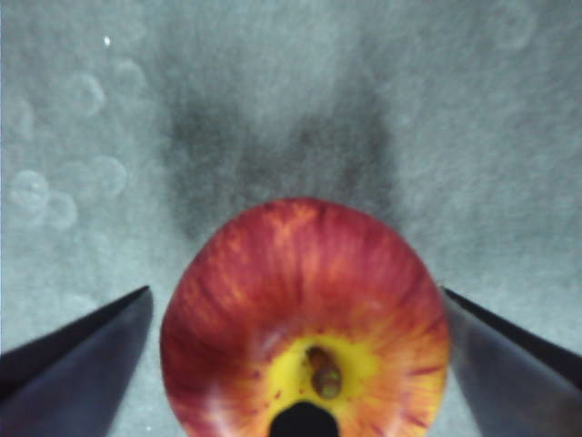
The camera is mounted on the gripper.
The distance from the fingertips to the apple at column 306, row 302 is 4 cm.
